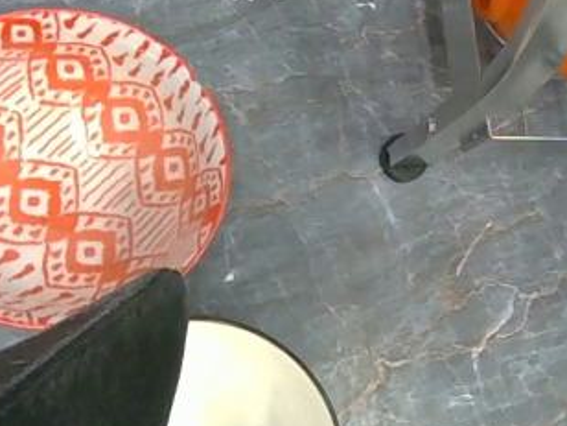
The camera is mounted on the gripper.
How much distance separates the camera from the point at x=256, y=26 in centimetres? approximately 38.3 centimetres
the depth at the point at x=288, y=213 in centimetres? approximately 37.1 centimetres
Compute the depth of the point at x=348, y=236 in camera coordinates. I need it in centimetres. approximately 37.5 centimetres
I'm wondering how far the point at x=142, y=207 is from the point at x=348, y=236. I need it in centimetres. approximately 9.4 centimetres
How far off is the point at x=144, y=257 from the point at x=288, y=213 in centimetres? approximately 7.1 centimetres
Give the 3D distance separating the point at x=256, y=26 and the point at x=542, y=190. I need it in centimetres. approximately 16.6 centimetres
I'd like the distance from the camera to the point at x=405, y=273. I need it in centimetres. approximately 37.8 centimetres
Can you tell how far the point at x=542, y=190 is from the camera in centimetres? approximately 39.9 centimetres
